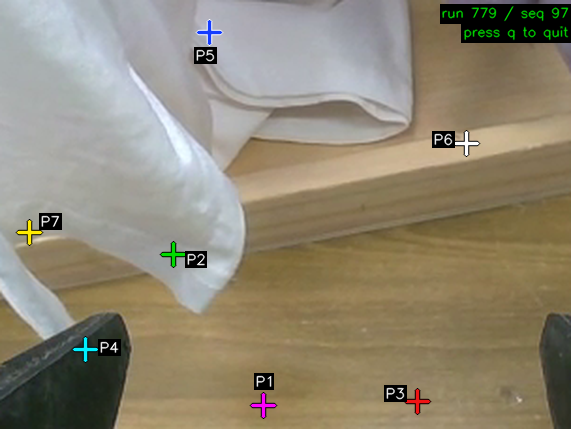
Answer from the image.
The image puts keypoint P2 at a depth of 0.245 metres.
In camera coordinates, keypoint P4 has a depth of 0.134 metres.
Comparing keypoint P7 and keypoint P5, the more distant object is keypoint P5.
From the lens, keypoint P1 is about 0.354 metres away.
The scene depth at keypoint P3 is 0.340 metres.
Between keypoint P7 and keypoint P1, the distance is 0.156 metres.
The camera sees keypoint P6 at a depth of 0.340 metres.
